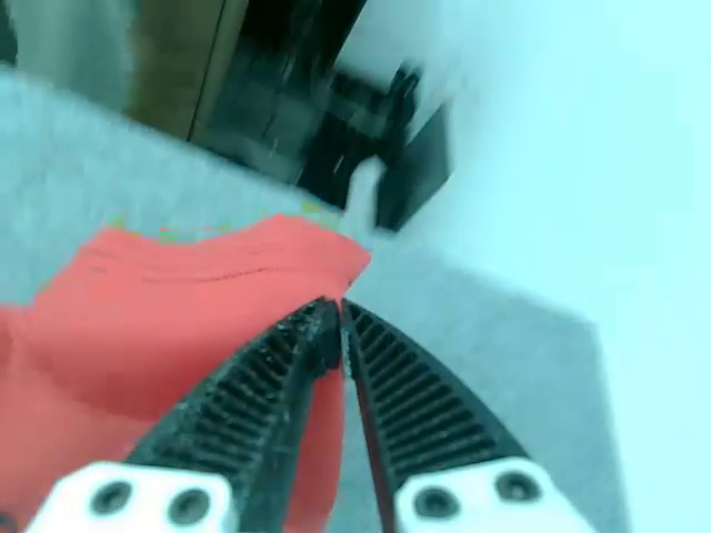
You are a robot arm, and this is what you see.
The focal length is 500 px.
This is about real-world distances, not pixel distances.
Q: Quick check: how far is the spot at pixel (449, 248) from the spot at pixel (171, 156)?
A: Close to 671 mm.
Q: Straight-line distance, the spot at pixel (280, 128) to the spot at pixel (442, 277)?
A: Just about 1207 mm.
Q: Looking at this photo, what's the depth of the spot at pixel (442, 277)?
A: The camera is 562 mm from the spot at pixel (442, 277).
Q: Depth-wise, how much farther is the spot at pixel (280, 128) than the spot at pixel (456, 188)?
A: 557 mm behind.
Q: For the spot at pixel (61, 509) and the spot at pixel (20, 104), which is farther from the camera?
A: The spot at pixel (20, 104) is the farther one.
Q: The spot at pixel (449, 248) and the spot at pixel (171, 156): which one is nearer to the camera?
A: The spot at pixel (171, 156) is closer to the camera.
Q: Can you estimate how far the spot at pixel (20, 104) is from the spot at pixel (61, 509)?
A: They're about 487 mm apart.
